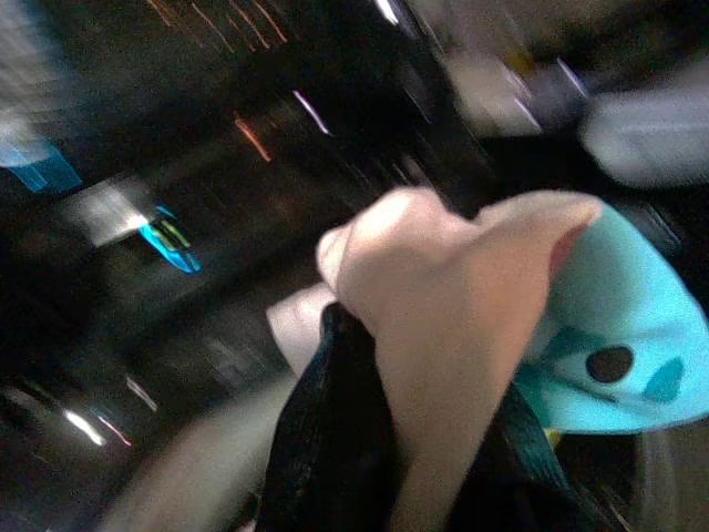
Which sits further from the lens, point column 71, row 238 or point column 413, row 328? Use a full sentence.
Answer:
Of point column 413, row 328 and point column 71, row 238, the more remote from the camera is point column 71, row 238.
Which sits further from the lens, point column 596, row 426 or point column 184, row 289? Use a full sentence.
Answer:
Of point column 184, row 289 and point column 596, row 426, the more remote from the camera is point column 184, row 289.
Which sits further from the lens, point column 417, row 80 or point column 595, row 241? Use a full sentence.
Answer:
Of point column 595, row 241 and point column 417, row 80, the more remote from the camera is point column 417, row 80.
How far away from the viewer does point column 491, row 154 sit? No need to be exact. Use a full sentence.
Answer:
Point column 491, row 154 lies at roughly 387 millimetres from the camera.
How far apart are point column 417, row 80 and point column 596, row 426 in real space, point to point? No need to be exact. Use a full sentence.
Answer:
Taking depth into account, point column 417, row 80 and point column 596, row 426 are 328 millimetres apart.
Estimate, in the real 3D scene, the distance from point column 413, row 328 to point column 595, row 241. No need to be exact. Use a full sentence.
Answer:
The vector from point column 413, row 328 to point column 595, row 241 has a length of 30 millimetres.
